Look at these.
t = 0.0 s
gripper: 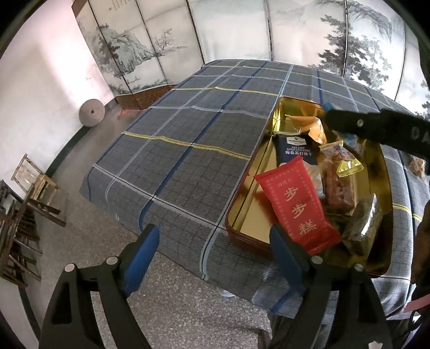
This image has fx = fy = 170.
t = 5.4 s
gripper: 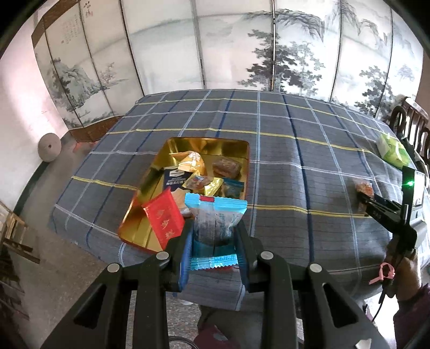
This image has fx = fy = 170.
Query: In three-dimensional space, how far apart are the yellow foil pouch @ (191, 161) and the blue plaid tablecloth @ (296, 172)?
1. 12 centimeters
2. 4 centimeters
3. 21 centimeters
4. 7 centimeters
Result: 3. 21 centimeters
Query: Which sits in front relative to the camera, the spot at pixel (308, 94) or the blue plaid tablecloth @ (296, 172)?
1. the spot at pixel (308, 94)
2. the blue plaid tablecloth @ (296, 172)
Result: 2. the blue plaid tablecloth @ (296, 172)
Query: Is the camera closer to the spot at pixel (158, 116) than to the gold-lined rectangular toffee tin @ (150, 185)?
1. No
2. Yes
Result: 1. No
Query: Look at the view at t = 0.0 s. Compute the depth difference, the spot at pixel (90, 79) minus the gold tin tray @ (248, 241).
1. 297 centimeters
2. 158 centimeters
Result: 2. 158 centimeters
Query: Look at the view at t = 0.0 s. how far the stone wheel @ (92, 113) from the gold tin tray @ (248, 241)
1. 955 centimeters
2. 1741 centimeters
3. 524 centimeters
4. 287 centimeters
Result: 4. 287 centimeters
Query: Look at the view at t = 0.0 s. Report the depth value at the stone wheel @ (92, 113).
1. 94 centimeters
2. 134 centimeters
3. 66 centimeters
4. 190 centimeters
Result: 4. 190 centimeters
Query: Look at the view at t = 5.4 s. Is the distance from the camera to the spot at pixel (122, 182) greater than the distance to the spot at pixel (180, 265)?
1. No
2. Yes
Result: 2. Yes
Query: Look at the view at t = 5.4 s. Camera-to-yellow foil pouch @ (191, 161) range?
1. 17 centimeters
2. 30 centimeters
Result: 2. 30 centimeters
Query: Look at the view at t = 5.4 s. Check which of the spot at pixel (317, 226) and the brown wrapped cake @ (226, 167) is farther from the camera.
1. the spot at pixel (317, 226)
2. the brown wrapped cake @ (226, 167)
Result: 2. the brown wrapped cake @ (226, 167)
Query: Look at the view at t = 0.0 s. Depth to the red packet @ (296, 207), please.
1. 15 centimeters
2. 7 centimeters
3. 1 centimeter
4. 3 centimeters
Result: 1. 15 centimeters
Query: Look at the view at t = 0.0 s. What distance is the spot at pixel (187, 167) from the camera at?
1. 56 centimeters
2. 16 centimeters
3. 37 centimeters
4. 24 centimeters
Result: 4. 24 centimeters
